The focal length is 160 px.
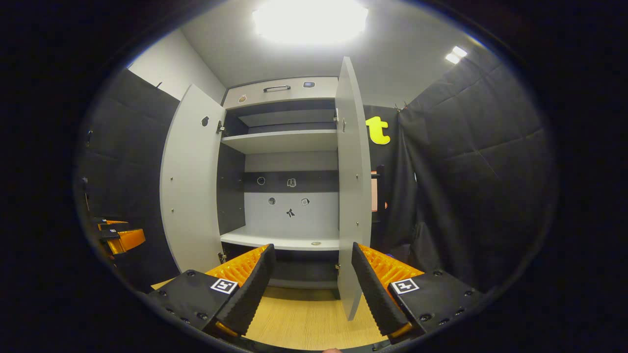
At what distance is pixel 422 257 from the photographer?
0.647 meters

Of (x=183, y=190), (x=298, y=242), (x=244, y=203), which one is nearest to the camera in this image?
(x=183, y=190)

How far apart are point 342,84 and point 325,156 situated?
17.23 inches

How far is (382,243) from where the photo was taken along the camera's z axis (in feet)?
2.708

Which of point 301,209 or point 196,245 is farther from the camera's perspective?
point 301,209

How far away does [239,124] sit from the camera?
0.647 metres

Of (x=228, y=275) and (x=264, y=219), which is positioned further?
(x=264, y=219)

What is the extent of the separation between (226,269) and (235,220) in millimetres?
620

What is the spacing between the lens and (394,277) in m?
0.078

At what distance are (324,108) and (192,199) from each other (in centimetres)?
60.3

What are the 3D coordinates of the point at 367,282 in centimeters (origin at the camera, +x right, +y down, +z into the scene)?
(3.8, 8.4, 8.6)

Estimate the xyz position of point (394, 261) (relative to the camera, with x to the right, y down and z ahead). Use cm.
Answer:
(6.3, 7.3, 9.8)

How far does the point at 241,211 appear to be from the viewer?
68.0 cm

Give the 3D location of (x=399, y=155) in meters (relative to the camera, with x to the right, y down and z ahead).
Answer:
(0.515, -0.175, 0.851)

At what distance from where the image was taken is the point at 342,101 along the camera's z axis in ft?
1.154

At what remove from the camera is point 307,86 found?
503 millimetres

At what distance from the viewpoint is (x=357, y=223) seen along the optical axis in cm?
25.2

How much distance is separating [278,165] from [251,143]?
19.7cm

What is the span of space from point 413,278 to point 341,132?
0.397 metres

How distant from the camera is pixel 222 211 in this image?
0.523 meters

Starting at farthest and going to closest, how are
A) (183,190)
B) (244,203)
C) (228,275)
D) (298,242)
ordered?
(244,203) > (298,242) > (183,190) > (228,275)

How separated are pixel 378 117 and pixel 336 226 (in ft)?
2.639

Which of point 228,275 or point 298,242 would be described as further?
point 298,242
